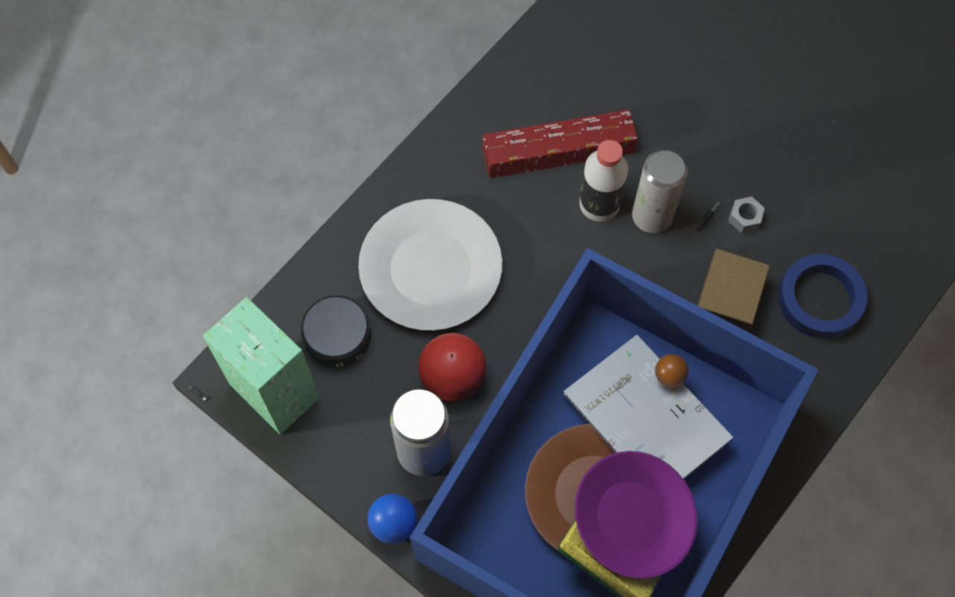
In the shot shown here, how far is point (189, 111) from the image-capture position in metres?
2.716

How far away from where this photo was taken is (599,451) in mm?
1536

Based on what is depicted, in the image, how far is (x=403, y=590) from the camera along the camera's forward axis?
2.330 metres

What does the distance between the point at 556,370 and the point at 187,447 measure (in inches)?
42.82

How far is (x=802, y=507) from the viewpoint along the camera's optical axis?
94.07 inches

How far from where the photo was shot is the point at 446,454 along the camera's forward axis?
150.1 cm

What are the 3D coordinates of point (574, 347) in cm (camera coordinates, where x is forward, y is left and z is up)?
(159.4, -12.1, -6.1)

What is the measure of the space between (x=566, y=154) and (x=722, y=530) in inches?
21.05

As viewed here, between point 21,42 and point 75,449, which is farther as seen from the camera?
point 21,42

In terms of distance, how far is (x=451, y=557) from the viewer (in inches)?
54.24

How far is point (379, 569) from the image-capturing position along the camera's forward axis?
234.6 cm

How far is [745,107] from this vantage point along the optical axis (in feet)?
5.676

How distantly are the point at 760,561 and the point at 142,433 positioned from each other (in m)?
1.184

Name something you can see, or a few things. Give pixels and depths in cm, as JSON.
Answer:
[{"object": "plate", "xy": [430, 264], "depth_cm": 163.7}, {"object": "jar", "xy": [421, 432], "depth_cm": 140.2}]

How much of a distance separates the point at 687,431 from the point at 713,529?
0.118 m

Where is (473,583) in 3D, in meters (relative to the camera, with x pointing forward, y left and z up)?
(1.419, 0.005, -0.316)

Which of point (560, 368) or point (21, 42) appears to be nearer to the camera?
point (560, 368)
